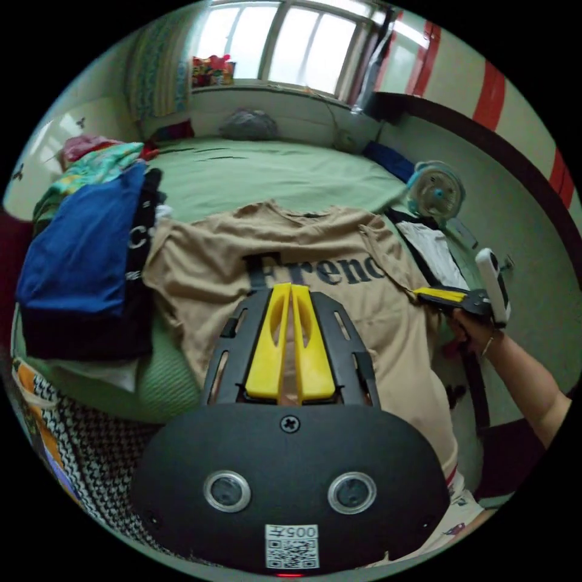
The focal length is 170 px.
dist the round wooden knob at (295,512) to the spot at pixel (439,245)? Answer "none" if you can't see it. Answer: none
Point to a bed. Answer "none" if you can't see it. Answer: (273,169)
